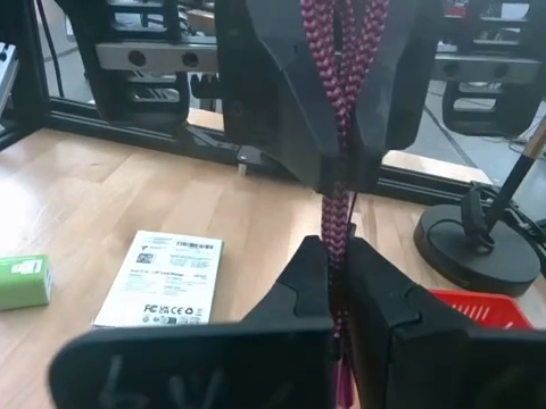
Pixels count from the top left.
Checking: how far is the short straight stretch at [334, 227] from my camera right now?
Roughly 0.093 meters.
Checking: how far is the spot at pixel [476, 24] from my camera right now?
Roughly 0.142 meters.
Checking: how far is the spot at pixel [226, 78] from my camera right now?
Roughly 0.137 meters.
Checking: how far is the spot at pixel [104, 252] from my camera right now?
Roughly 0.370 meters.
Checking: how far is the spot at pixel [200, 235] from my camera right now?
Roughly 0.412 meters.
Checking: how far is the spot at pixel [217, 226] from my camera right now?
Roughly 0.430 meters.
